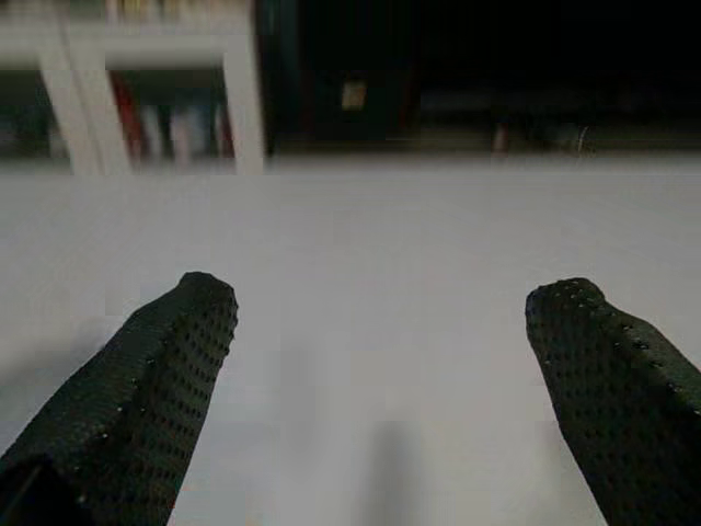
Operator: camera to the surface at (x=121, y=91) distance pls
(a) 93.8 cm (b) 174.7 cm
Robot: (a) 93.8 cm
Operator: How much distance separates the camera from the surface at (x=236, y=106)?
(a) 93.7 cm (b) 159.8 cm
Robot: (a) 93.7 cm
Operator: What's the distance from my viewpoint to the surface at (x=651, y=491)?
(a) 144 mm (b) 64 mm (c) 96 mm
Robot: (b) 64 mm
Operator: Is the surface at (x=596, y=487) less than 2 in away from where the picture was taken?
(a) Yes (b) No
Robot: (b) No
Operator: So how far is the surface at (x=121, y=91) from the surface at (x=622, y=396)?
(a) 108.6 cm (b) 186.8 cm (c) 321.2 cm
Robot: (a) 108.6 cm
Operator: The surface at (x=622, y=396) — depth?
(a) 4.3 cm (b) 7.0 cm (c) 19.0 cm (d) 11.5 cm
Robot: (b) 7.0 cm
